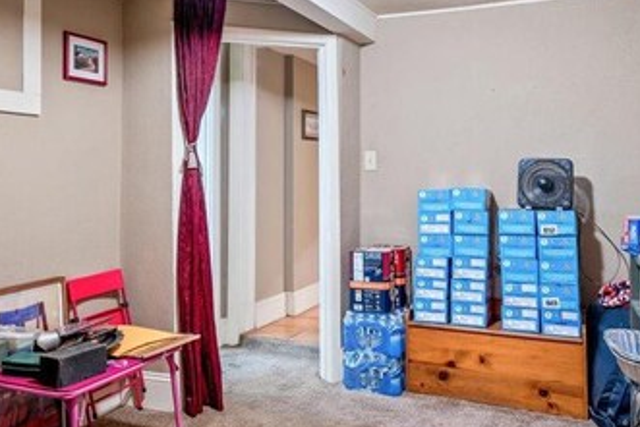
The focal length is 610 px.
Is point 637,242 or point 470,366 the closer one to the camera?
point 637,242

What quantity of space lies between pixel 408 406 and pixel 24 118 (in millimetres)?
2377

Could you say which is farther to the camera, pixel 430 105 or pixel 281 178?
pixel 281 178

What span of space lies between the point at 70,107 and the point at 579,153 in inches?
108

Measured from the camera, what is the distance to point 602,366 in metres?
3.10

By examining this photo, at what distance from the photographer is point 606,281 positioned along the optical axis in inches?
136

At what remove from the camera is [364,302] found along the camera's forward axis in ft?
11.7

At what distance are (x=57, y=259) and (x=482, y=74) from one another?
257cm

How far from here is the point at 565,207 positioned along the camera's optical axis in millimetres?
3244

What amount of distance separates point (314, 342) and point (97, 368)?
7.59 ft

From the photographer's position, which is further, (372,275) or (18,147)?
(372,275)

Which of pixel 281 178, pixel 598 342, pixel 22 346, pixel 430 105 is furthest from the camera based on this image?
pixel 281 178

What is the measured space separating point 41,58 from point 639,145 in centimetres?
309

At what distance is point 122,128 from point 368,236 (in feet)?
5.52

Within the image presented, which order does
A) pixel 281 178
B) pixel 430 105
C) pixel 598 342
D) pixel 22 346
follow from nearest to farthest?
pixel 22 346, pixel 598 342, pixel 430 105, pixel 281 178

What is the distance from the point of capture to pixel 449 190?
3446 millimetres

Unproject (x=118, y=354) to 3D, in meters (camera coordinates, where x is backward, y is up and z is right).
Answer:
(-2.36, -0.54, -0.78)

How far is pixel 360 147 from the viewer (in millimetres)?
3926

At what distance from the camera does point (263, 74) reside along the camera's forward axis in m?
4.65

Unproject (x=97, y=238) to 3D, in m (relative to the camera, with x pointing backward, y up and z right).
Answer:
(-3.07, -0.13, -1.15)

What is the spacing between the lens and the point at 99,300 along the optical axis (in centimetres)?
308

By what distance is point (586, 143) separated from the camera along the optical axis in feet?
11.3

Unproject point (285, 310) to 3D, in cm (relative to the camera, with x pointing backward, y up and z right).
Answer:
(-511, -80, -30)
